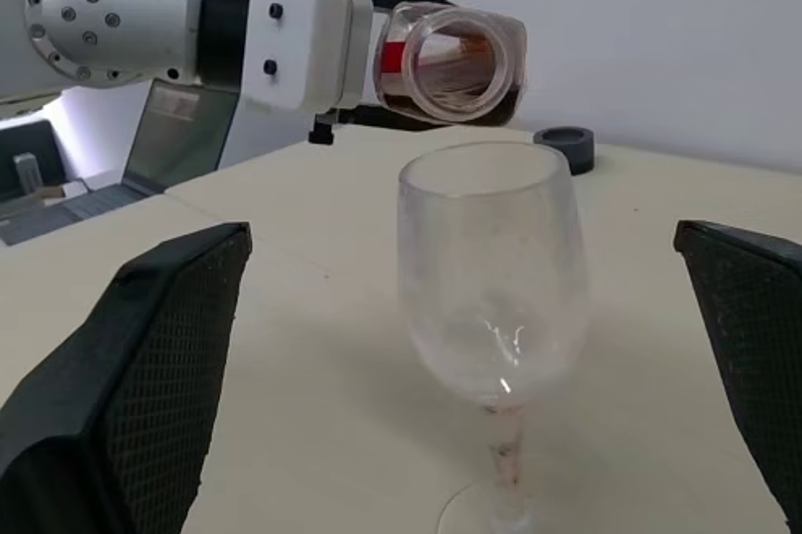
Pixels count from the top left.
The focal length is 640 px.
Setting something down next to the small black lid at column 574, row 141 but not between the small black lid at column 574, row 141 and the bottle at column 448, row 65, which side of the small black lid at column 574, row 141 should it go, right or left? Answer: right
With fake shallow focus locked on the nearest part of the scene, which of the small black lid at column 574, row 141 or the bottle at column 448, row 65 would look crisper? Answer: the bottle
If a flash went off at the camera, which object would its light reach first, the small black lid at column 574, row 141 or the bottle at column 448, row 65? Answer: the bottle
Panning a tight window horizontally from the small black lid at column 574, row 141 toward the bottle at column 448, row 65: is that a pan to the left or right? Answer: left
